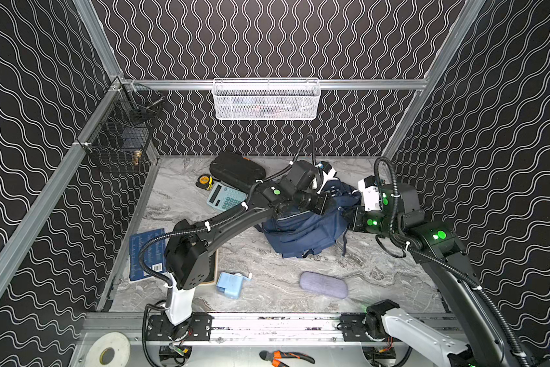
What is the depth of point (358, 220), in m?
0.607
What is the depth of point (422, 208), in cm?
97.8
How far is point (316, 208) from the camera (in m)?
0.679
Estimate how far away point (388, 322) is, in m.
0.631
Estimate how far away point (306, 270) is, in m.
0.878
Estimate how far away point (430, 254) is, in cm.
43.8
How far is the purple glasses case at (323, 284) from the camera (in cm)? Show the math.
Actual size ≈ 16.6 cm
Endpoints: (299, 277), (347, 290)
Apparent size = sqrt((347 - 299)^2 + (290 - 277)^2) = 50 px
Focal length ≈ 240 px
Depth = focal length * actual size / apparent size = 240 * 16.6 / 50 = 79.7 cm
